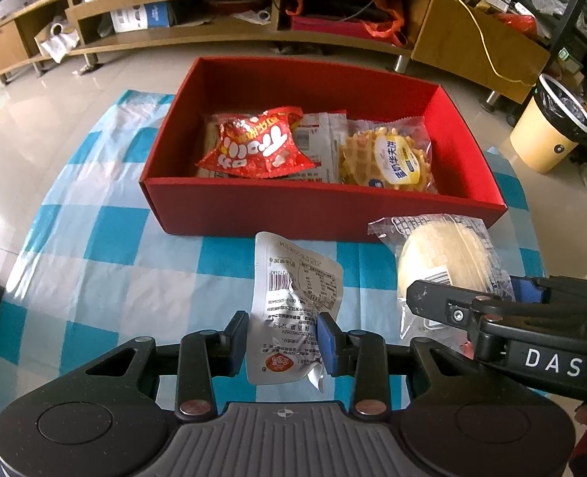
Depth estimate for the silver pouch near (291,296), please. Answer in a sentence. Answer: It's roughly 5.8 inches from the lens.
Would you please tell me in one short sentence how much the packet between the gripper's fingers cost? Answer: I'm afraid the photo doesn't show what it cost, so I can't tell.
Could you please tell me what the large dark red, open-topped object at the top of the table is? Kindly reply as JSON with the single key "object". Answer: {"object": "box"}
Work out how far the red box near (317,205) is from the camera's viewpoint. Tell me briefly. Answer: Around 7.9 inches.
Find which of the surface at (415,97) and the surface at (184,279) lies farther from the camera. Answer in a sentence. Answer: The surface at (415,97) is the farther one.
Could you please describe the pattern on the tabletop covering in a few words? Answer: Blue and white stripes
